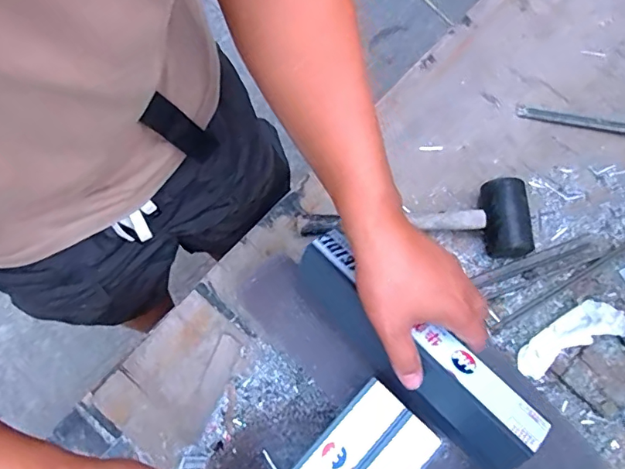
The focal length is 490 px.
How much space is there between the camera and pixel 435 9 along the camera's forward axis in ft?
5.176

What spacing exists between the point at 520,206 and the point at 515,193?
18 mm

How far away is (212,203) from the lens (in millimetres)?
716

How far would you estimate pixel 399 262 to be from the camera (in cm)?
40.2

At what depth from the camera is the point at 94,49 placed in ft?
0.973

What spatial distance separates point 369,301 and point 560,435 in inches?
11.75

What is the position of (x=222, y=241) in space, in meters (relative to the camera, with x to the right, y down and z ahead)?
(-0.144, 0.011, 0.801)

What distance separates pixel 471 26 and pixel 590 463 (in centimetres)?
60.7

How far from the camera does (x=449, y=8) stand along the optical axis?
1.569 metres

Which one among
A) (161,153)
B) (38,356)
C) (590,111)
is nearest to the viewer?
(161,153)

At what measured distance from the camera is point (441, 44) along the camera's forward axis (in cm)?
74.9

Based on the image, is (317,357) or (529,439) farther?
(317,357)

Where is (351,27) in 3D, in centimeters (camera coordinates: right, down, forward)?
(3.0, -15.8, 37.6)

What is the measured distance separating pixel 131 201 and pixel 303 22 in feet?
0.974

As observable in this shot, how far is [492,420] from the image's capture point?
410mm

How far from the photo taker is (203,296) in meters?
0.655

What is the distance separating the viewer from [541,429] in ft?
1.346

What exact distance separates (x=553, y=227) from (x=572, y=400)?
0.227 metres

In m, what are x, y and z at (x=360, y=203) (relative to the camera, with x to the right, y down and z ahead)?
(0.039, -0.024, 0.393)

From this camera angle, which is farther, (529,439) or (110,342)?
(110,342)

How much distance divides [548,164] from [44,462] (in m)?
0.673

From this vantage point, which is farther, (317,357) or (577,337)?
(577,337)

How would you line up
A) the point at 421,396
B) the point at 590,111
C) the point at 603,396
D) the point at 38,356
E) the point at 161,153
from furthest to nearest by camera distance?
the point at 38,356
the point at 590,111
the point at 603,396
the point at 161,153
the point at 421,396
